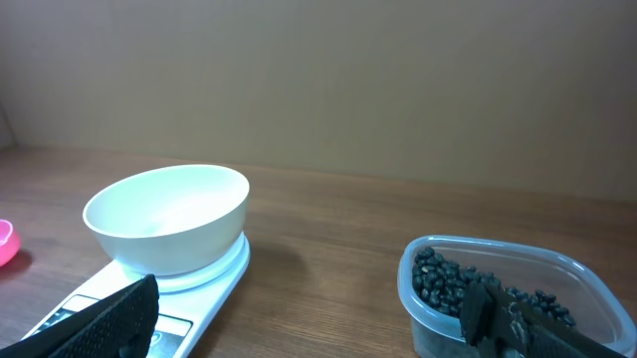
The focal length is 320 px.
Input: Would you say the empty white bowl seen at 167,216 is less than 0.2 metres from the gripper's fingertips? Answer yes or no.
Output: No.
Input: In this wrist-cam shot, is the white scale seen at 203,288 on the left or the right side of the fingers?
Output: Left.
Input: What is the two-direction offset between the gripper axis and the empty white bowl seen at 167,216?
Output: Left 187 millimetres; down 140 millimetres.
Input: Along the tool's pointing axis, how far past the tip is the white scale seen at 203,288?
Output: Around 177 millimetres.
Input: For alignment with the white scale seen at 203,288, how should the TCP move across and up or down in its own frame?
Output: Left 114 millimetres; down 166 millimetres.
